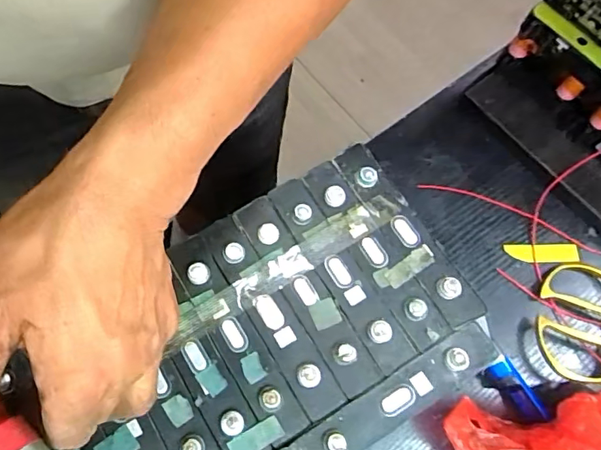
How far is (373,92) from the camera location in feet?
4.594

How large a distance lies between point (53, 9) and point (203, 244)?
0.173m

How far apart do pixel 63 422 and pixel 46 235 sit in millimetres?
89

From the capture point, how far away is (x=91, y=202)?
0.203 m

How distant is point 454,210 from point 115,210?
1.174ft

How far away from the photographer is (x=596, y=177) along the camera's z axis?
503mm

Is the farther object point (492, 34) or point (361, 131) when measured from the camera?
point (492, 34)

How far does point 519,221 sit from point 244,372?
0.987ft

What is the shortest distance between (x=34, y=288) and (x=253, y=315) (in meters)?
0.170

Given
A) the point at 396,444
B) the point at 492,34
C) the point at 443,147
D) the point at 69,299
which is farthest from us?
the point at 492,34

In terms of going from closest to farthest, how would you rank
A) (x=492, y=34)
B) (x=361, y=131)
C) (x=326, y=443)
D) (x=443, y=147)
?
(x=326, y=443) < (x=443, y=147) < (x=361, y=131) < (x=492, y=34)

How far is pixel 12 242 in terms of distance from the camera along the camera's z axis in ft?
0.649

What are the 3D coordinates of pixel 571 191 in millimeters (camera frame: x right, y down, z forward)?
(238, -29, 499)

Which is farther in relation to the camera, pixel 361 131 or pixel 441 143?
pixel 361 131

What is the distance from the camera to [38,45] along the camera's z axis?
280 mm

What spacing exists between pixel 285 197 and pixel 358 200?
52mm

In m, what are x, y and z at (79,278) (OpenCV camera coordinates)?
(-0.093, 0.022, 0.202)

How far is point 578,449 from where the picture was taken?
328mm

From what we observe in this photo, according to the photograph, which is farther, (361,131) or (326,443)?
(361,131)

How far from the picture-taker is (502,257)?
0.489 metres

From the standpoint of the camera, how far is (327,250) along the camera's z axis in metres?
0.364

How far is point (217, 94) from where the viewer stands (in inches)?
8.76

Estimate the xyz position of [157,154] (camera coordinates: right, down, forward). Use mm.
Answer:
(-62, -30, 213)
